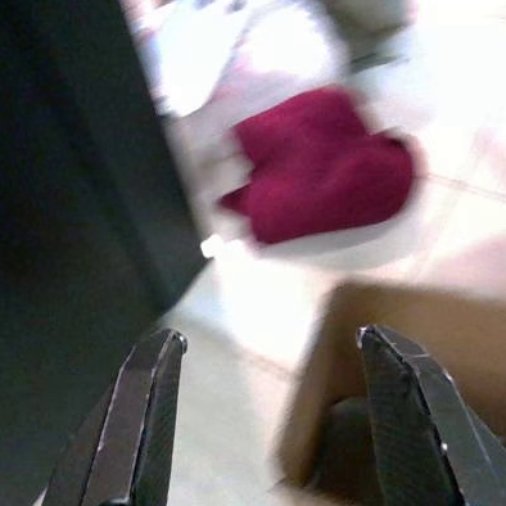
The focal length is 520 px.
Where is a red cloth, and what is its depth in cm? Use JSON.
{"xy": [321, 170], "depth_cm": 89.1}
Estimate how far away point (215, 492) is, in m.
0.760
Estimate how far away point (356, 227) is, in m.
0.979
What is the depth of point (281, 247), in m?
0.978
